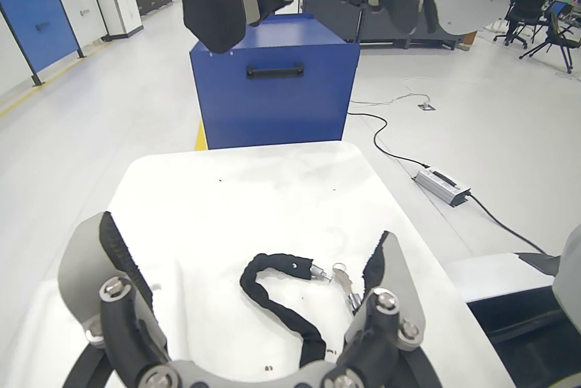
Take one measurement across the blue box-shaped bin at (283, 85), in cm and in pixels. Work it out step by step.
Physical span ≈ 39.8 cm
Opposite edges: (196, 85), (354, 74)
Span in the image = sqrt((354 - 196)^2 + (85 - 74)^2) = 158 px
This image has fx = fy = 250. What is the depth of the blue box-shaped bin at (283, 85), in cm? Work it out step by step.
Depth = focal length * physical span / span in the image = 250 * 39.8 / 158 = 63.0 cm
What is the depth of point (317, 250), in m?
0.419
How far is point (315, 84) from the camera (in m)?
0.613
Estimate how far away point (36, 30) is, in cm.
311.3
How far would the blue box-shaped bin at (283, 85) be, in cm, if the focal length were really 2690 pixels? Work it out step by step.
Depth = focal length * physical span / span in the image = 2690 * 39.8 / 158 = 677.6 cm
